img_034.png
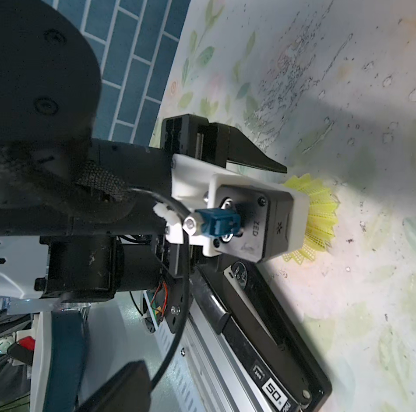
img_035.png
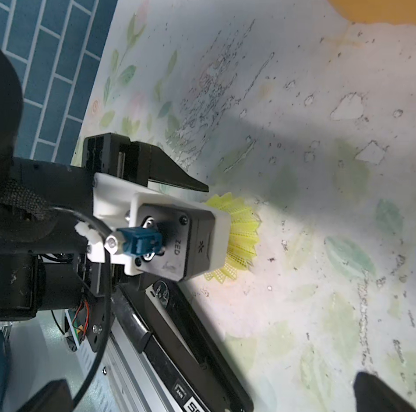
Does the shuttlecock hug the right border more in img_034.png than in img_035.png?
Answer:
yes
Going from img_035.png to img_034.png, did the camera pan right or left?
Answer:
left
